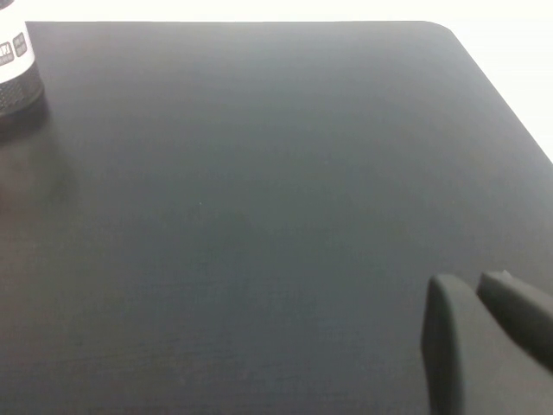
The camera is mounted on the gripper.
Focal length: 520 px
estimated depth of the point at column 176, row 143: 407mm
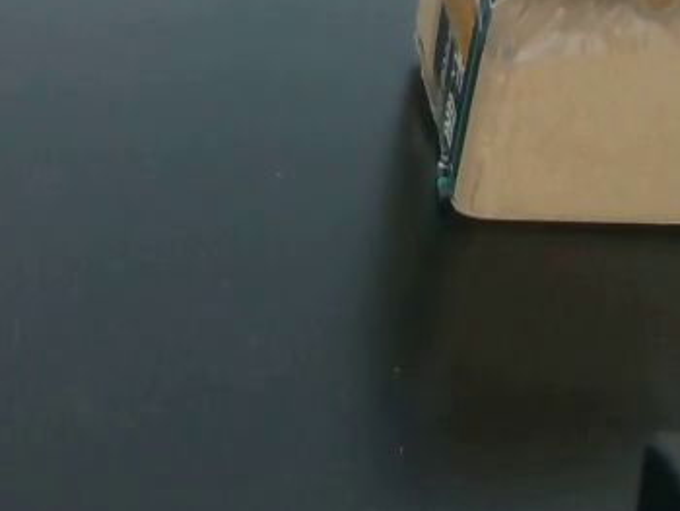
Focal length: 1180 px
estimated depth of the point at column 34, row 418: 286mm
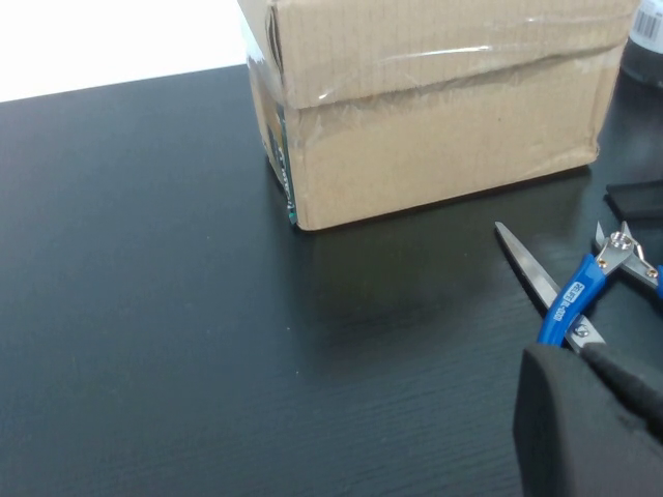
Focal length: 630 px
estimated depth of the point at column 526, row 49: 319mm
